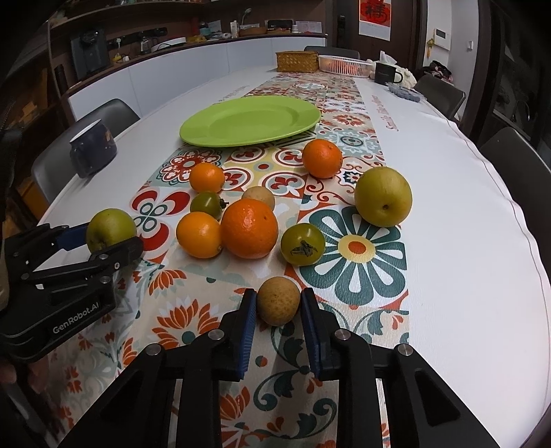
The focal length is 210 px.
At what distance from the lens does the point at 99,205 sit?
0.686ft

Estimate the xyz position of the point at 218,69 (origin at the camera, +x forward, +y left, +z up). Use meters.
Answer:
(1.352, 0.514, 1.439)

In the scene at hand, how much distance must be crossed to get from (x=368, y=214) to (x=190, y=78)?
1609 millimetres

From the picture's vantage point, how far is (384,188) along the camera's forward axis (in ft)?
0.44

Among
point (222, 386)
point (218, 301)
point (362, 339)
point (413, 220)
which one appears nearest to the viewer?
point (362, 339)

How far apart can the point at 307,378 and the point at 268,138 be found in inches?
9.08

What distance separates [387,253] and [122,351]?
214 millimetres

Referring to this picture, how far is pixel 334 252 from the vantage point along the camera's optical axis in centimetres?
15.3

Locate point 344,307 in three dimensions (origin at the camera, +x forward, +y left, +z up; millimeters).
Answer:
(127, -42, -45)

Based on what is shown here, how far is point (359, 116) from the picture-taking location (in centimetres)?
32.6

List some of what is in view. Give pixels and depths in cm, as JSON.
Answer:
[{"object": "yellow pear", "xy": [383, 196], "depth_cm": 13.6}, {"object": "small round brown fruit", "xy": [278, 303], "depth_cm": 10.7}, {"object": "green tomato-like fruit", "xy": [302, 244], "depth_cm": 13.0}]

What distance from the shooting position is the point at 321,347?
7.1 cm

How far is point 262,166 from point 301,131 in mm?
69

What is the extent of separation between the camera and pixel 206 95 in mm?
485

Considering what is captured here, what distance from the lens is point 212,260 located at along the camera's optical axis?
0.499 feet

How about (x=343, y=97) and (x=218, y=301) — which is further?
(x=343, y=97)

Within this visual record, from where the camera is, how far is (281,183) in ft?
0.67

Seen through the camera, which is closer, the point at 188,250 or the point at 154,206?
the point at 188,250
